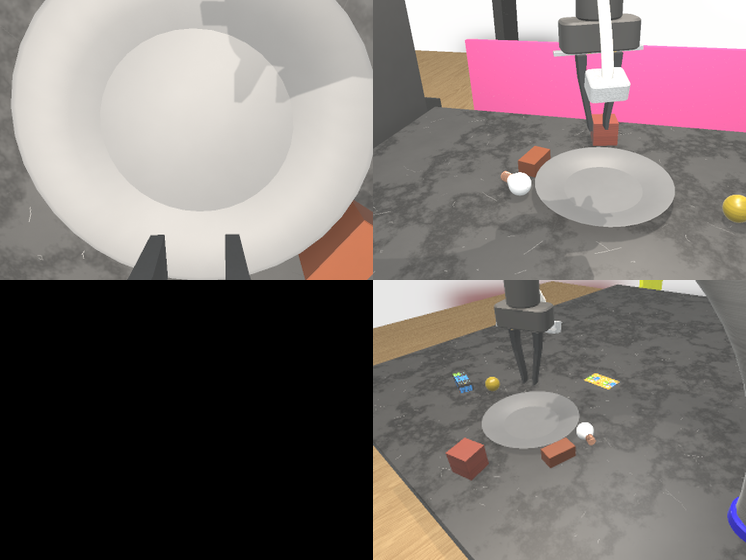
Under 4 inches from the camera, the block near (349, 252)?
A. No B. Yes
A.
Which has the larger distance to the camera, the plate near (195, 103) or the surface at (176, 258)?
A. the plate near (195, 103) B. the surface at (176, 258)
B.
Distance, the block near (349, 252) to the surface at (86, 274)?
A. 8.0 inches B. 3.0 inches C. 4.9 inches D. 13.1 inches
A.
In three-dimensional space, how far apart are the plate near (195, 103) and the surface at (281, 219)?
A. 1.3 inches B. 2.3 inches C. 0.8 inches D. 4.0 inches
D.
